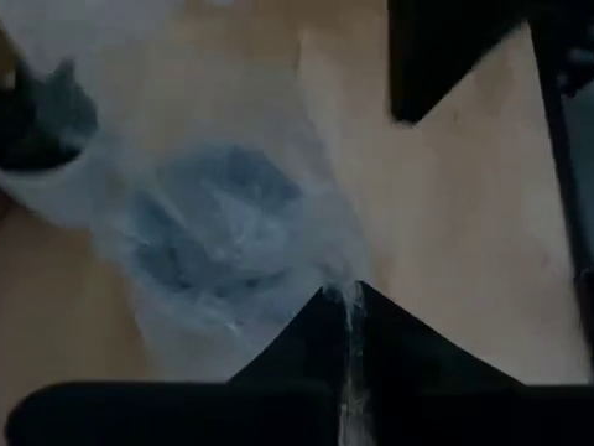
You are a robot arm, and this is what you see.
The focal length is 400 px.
1. Let me know the depth of the point at 120,107.
(a) 483 mm (b) 147 mm (c) 219 mm (d) 325 mm
(d)
2. Guess how far the point at 35,201 is from the lens.
(a) 244 mm (b) 103 mm (c) 376 mm (d) 159 mm
(a)
3. Could you figure out which of the point at 100,177 and the point at 381,21 is farther away?
(a) the point at 100,177 (b) the point at 381,21
(b)
